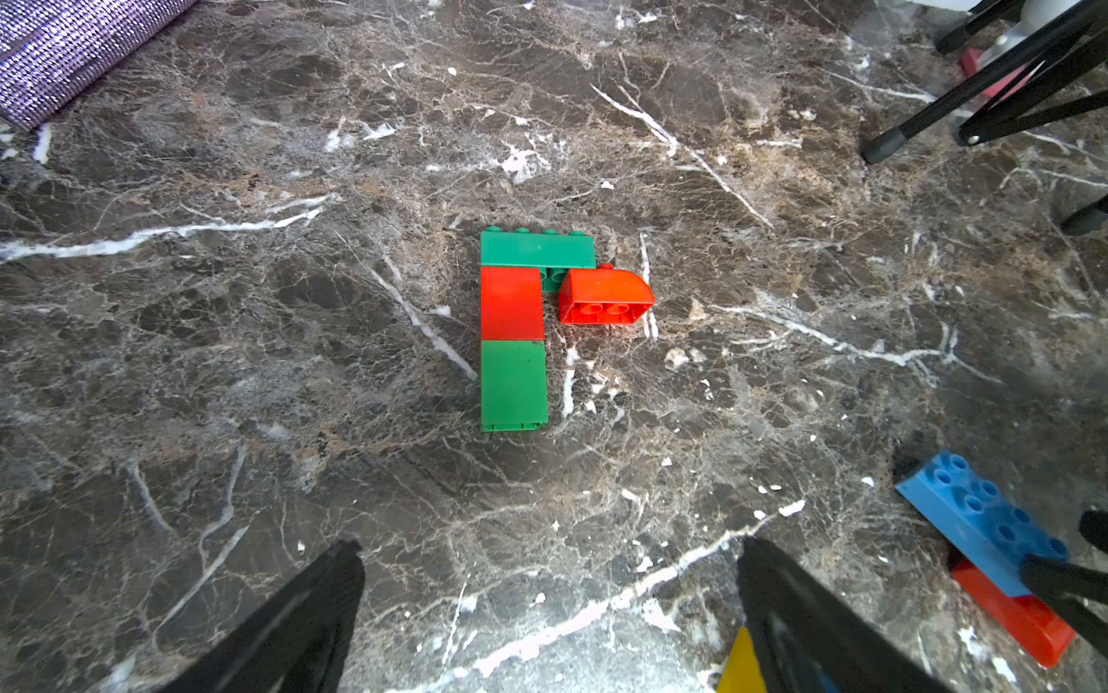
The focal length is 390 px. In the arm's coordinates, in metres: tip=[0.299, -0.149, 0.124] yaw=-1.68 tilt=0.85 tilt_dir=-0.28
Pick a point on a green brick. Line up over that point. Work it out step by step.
Green brick: pixel (513, 362)
Spot straight below the gripper: (503, 524)
Gap right in the picture ~ -0.002 m
Gap up in the picture ~ 0.069 m
Picture right, in the arm's axes = (cos(yaw), sin(yaw)) = (cos(-1.68), sin(-1.68)) = (-0.109, -0.994)
Picture up, in the arm's axes = (-sin(yaw), cos(yaw)) = (0.994, -0.109)
Move = gap right * picture right + gap up * picture up = -0.002 * (-0.109, -0.994) + 0.069 * (0.994, -0.109) = (0.069, -0.006) m
New position = tip + move = (0.299, -0.149) + (0.069, -0.006) = (0.368, -0.155) m
Length of the move = sqrt(0.069**2 + (-0.006)**2) = 0.069 m
Already lined up (within 0.02 m)? 0.069 >= 0.02, so no
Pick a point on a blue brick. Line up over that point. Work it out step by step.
Blue brick: pixel (959, 501)
Spot straight below the gripper: (503, 524)
Gap right in the picture ~ 0.253 m
Gap up in the picture ~ 0.010 m
Picture right, in the arm's axes = (cos(yaw), sin(yaw)) = (cos(-1.68), sin(-1.68)) = (-0.109, -0.994)
Picture up, in the arm's axes = (-sin(yaw), cos(yaw)) = (0.994, -0.109)
Move = gap right * picture right + gap up * picture up = 0.253 * (-0.109, -0.994) + 0.010 * (0.994, -0.109) = (-0.018, -0.253) m
New position = tip + move = (0.299, -0.149) + (-0.018, -0.253) = (0.281, -0.402) m
Length of the move = sqrt((-0.018)**2 + (-0.253)**2) = 0.254 m
Already lined up (within 0.02 m)? 0.254 >= 0.02, so no
